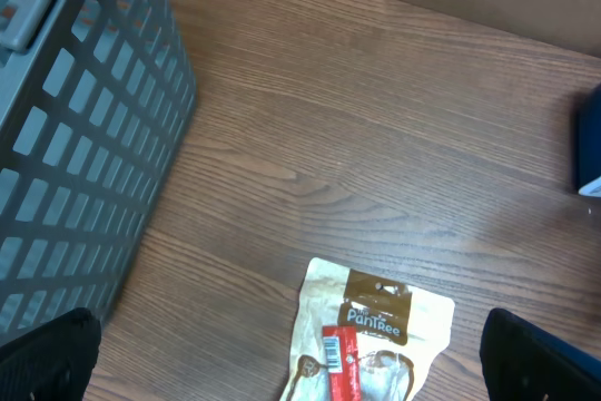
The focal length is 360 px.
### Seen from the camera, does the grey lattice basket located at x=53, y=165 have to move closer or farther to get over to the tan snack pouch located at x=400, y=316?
Farther.

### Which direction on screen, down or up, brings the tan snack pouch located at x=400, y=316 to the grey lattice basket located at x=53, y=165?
Up.

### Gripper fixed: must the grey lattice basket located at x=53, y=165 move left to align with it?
No.

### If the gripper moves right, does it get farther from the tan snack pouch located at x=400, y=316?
No.

